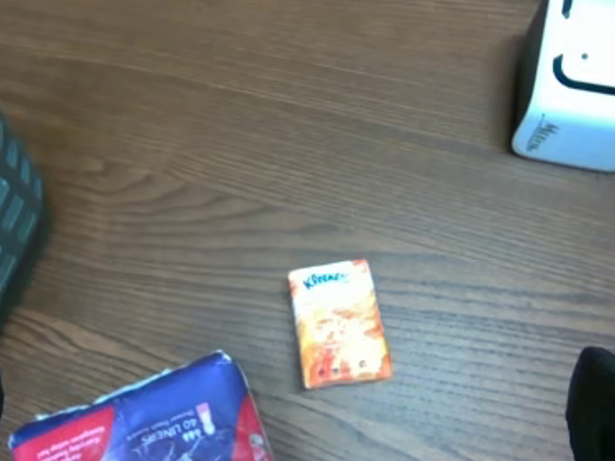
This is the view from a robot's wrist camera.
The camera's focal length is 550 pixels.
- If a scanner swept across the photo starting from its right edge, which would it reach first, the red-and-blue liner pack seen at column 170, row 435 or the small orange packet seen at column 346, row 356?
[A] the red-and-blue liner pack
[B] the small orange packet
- [B] the small orange packet
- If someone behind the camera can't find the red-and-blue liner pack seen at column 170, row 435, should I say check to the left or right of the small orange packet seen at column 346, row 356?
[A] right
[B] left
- [B] left
